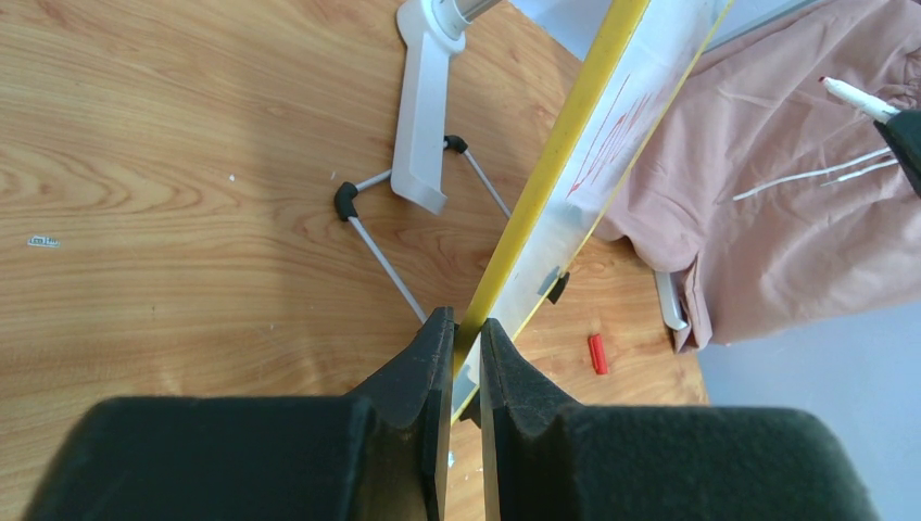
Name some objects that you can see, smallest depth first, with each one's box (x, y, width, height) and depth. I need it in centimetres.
1. white metal stand: [335, 136, 175, 187], 28.2 cm
2. white metal stand: [390, 0, 109, 214], 37.8 cm
3. red marker cap: [589, 334, 19, 40], 49.2 cm
4. pink cloth: [597, 0, 324, 351], 56.1 cm
5. white metal stand: [654, 271, 35, 60], 69.1 cm

